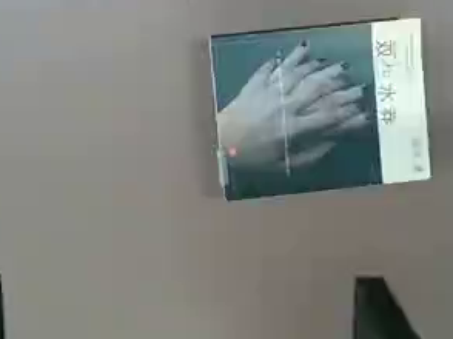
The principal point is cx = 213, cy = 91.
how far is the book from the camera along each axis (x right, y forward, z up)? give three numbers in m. (0.105, 0.593, -0.013)
